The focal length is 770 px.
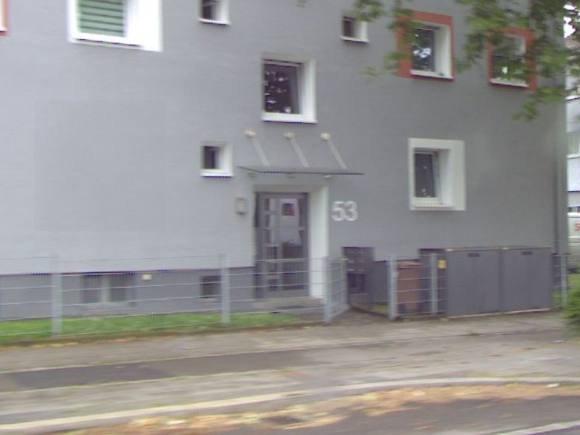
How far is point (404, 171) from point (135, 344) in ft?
27.7

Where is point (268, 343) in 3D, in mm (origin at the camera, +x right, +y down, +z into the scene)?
(-278, 1650, 10545)

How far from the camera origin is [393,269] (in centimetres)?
1414

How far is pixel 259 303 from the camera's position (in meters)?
13.9

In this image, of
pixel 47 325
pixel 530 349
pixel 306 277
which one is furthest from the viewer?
pixel 306 277

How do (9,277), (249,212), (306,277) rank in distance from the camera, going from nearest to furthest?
(9,277) → (249,212) → (306,277)

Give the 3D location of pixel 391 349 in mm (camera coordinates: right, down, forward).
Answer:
(1250, 1545, 9364)

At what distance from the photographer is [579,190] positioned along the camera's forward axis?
34.6m

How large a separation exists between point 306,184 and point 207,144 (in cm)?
222

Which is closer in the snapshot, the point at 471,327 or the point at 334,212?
the point at 471,327

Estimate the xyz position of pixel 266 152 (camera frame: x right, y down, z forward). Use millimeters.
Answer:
(-440, -1246, 15461)

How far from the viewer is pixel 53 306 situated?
1353cm

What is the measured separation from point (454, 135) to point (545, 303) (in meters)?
4.42

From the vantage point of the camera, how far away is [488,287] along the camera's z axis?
1475 cm

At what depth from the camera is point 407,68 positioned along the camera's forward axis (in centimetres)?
1705

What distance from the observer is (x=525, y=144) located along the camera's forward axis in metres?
18.7

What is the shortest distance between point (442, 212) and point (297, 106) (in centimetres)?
410

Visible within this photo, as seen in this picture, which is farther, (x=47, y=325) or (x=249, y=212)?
(x=249, y=212)

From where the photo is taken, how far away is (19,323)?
11293 millimetres

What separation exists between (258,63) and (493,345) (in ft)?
26.6

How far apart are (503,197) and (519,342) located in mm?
9281

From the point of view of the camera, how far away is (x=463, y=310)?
1431cm

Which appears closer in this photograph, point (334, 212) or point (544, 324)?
point (544, 324)
